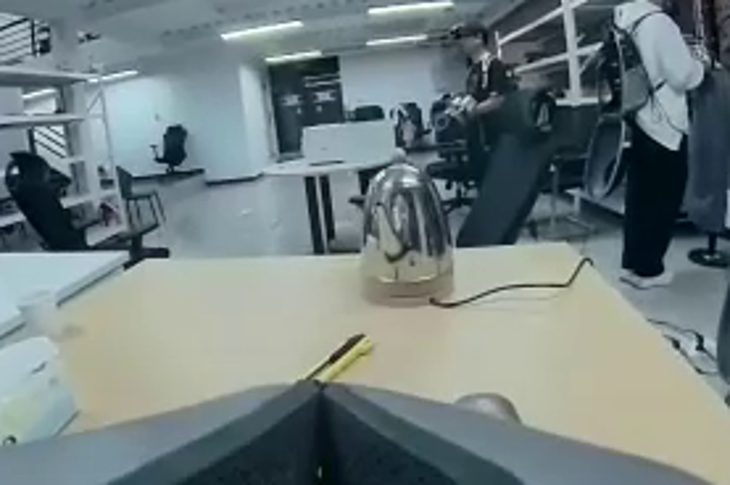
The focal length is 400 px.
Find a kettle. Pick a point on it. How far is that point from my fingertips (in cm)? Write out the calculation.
Where the fingertips would meet: pixel (298, 378), depth: about 10.7 cm
Kettle: pixel (404, 256), depth: about 59.7 cm
Forward = object depth - fingertip depth = 59.7 - 10.7 = 49.0 cm
Right of the fingertips: about 13.1 cm
Down from the fingertips: about 4.8 cm
Distance = sqrt(forward^2 + right^2 + down^2) = sqrt(49.0^2 + 13.1^2 + 4.8^2) = 50.9 cm
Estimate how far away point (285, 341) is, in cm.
54.3
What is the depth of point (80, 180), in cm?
408.5
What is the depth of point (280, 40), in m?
5.101
